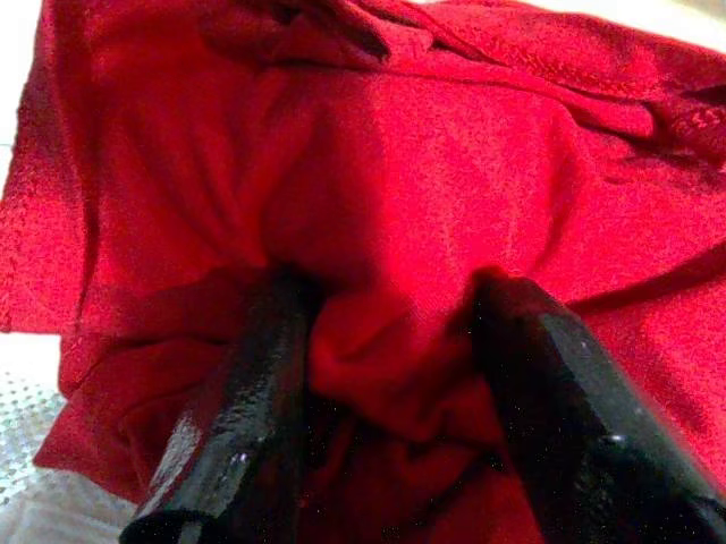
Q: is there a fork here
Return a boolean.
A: False
Q: Where in the image can you see a red garment?
A: (374, 227)
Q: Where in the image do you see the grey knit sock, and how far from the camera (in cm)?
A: The camera can't see the grey knit sock from here.
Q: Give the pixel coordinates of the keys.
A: I can't tell, because I don't see any keys.
Q: What's the z-distance of the spot at (349, 417) from the camera? Answer in cm.
A: Roughly 9.2 centimetres
